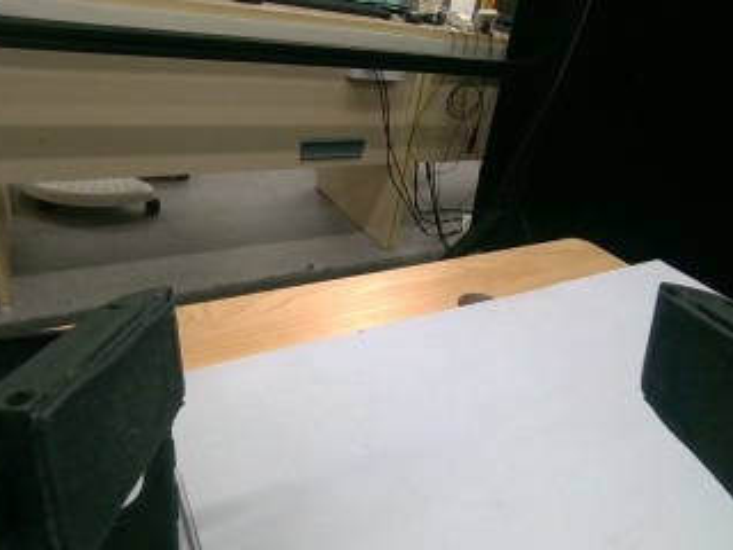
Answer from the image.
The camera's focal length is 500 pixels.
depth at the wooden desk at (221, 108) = 1.273 metres.
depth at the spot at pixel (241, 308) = 0.408 metres.
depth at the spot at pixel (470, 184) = 1.943 metres.
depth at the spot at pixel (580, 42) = 1.260 metres.
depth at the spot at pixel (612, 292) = 0.491 metres.
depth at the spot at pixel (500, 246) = 1.574 metres.
